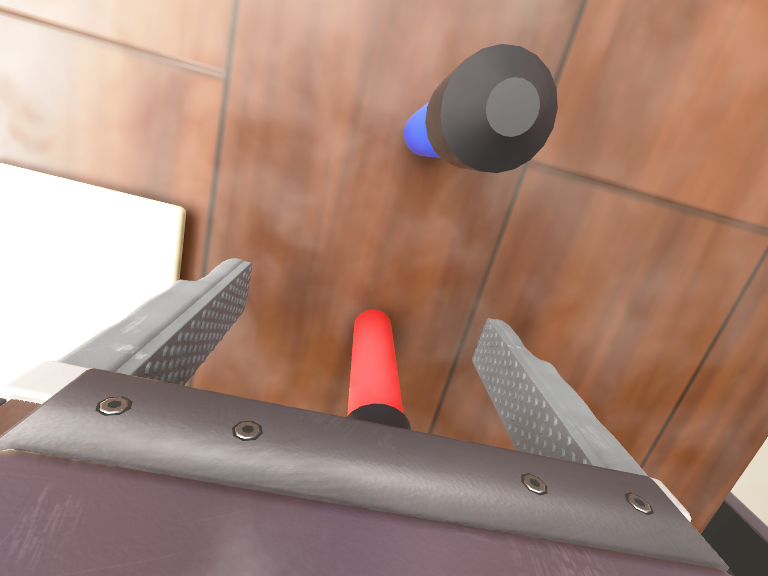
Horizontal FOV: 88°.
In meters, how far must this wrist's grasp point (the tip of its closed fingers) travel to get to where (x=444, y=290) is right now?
0.046

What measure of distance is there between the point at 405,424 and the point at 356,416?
1.6 centimetres

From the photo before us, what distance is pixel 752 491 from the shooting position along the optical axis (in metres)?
1.415

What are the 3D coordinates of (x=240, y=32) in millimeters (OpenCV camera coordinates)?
(-60, -107, 165)

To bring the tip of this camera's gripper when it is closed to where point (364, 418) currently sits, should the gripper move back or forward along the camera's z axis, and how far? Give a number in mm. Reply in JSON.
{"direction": "back", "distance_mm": 64}

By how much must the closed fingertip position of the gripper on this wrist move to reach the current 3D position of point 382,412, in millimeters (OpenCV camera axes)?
(7, 27, -61)

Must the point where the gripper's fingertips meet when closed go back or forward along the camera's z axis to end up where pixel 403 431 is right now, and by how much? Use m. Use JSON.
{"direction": "back", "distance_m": 0.111}

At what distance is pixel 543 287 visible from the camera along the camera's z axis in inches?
8.21

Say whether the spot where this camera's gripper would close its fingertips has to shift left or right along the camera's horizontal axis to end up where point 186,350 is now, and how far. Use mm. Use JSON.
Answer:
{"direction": "left", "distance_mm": 50}

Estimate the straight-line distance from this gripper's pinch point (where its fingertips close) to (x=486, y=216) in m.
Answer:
0.076

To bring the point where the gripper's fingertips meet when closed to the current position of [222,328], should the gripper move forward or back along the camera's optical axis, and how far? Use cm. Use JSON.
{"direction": "back", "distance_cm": 3.6}

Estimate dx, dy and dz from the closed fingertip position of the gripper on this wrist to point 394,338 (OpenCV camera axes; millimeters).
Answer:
(13, 15, 30)

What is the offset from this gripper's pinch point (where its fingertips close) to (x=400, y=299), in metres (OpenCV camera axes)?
(0.016, -0.006, 0.022)

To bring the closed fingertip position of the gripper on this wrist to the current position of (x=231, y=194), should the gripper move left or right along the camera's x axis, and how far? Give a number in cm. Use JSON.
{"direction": "left", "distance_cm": 6.4}

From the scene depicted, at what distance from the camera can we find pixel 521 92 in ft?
0.235

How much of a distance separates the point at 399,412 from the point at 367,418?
1.2cm

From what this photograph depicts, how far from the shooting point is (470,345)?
218mm

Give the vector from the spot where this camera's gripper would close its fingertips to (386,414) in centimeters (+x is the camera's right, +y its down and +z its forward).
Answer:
(0.8, 2.7, -6.2)

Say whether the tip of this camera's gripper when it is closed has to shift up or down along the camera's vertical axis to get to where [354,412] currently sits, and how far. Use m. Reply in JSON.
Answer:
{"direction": "down", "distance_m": 0.028}
